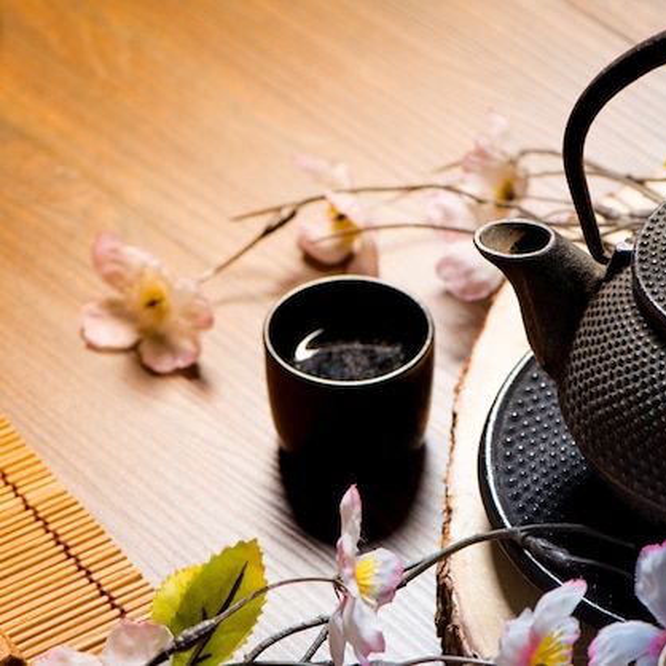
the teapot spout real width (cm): 2.6
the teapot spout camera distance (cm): 63.9
